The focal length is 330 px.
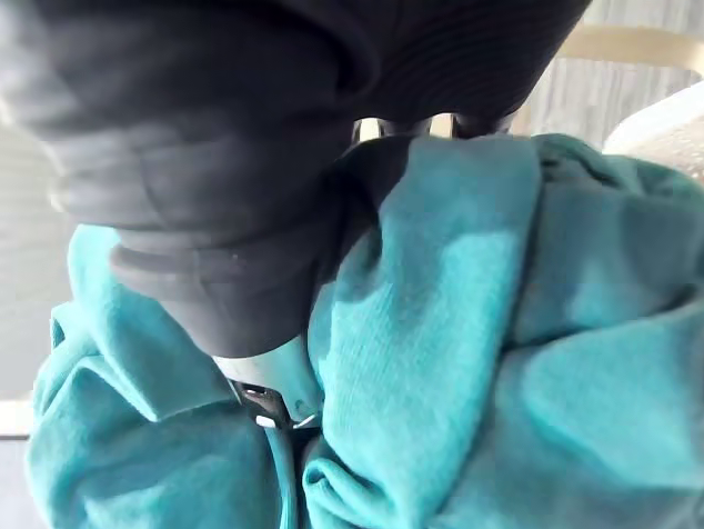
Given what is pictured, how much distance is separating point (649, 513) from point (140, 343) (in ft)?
0.390

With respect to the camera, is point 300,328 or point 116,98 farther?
point 300,328

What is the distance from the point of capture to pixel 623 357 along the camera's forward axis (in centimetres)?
6.3

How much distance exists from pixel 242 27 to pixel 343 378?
6.0cm

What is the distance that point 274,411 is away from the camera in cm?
8.2

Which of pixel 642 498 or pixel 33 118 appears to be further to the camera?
pixel 642 498

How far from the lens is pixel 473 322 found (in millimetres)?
65

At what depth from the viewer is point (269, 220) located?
62 millimetres

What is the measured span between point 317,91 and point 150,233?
40mm

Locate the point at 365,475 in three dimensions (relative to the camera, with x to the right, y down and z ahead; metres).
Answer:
(0.003, 0.046, 0.072)

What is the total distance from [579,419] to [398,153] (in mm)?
64

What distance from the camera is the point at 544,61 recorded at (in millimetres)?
75

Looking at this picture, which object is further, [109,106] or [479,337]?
[479,337]

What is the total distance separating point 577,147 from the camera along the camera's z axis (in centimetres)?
7.7

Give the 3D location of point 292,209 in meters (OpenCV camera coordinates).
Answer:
(-0.011, -0.010, 0.064)

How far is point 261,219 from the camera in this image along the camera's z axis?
0.061m

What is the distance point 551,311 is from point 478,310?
0.63 inches

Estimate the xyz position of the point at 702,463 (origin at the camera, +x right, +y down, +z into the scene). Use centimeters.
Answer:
(6.6, 3.7, 6.1)

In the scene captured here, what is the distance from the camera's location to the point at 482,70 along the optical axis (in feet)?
0.236

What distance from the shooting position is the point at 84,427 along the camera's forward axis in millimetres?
88

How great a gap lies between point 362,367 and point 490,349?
0.025 m
